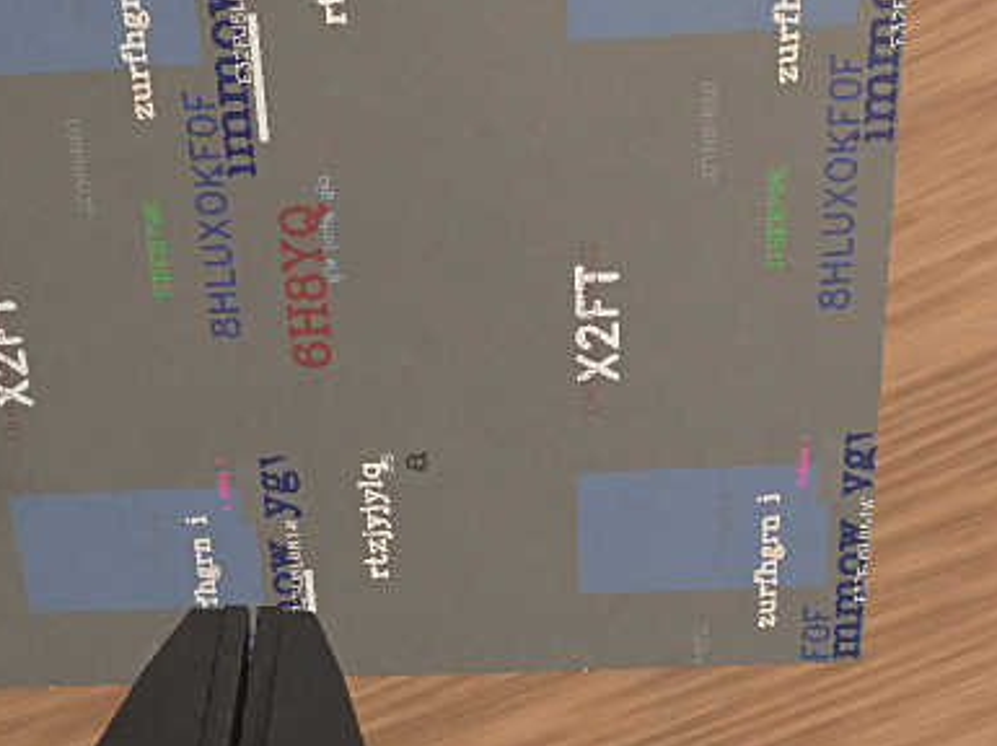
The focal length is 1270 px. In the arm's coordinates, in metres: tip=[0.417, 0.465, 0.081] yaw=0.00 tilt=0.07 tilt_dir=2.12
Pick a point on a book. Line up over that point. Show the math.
Book: at (242, 237)
Going straight down, the gripper lands at: (327, 283)
Offset right in the picture ≈ -0.014 m
Offset up in the picture ≈ 0.007 m
Picture right, in the arm's axes = (cos(yaw), sin(yaw)) = (cos(0.00), sin(0.00)) = (1.000, 0.000)
Picture up, in the arm's axes = (-sin(yaw), cos(yaw)) = (0.000, 1.000)
Move = offset right × picture right + offset up × picture up = -0.014 × (1.000, 0.000) + 0.007 × (0.000, 1.000) = (-0.014, 0.007) m
New position = tip + move = (0.417, 0.465) + (-0.014, 0.007) = (0.403, 0.472) m
Distance to move = √((-0.014)² + 0.007²) = 0.016 m
Lined up to begin with (within 0.02 m)? 0.016 < 0.02, so yes
